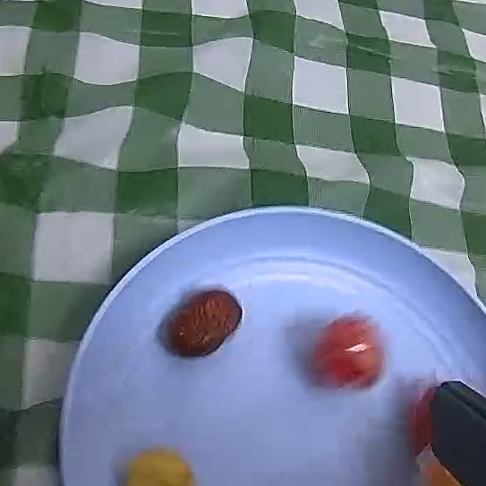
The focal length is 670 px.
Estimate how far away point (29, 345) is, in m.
0.25
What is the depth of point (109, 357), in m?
0.24
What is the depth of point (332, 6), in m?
0.39
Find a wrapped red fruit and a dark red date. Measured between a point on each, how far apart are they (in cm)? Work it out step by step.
Wrapped red fruit: at (347, 351), depth ≈ 25.7 cm
Dark red date: at (204, 322), depth ≈ 25.7 cm
Difference in the image plane ≈ 5.8 cm
Depth difference = 25.7 - 25.7 = 0.0 cm
Straight-line distance = √(difference in the image plane² + depth difference²) = √(5.8² + 0.0²) = 5.8 cm
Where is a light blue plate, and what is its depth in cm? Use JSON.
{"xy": [283, 246], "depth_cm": 28.5}
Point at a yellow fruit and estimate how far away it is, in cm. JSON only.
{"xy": [157, 483], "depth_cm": 22.1}
